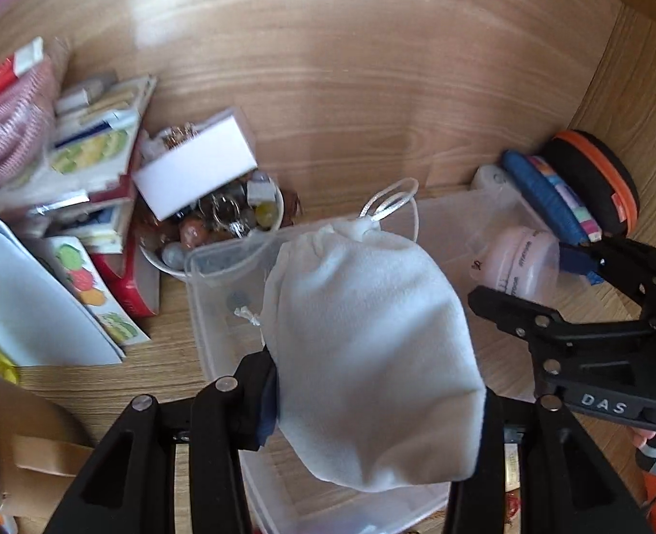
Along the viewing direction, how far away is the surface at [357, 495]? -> About 143 mm
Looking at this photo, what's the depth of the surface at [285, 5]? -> About 136 mm
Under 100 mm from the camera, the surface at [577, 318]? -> No
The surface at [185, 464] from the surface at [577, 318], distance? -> About 379 mm
